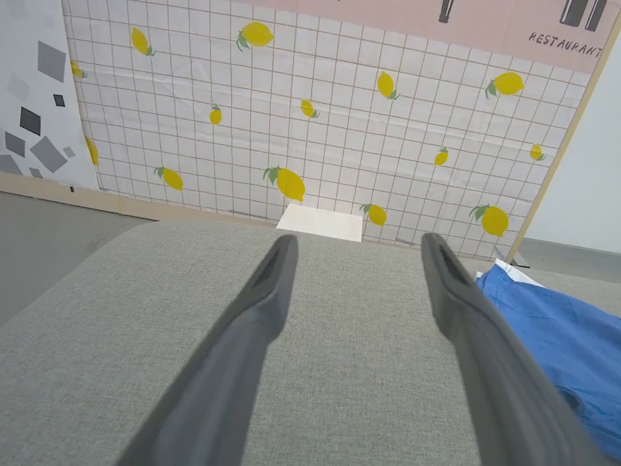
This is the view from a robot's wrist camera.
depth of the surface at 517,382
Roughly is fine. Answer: approximately 0.07m
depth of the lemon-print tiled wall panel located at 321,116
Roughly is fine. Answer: approximately 0.79m
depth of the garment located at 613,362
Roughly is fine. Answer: approximately 0.23m
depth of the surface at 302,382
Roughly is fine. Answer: approximately 0.23m
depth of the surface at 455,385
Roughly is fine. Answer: approximately 0.23m
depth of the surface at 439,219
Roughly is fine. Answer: approximately 0.88m
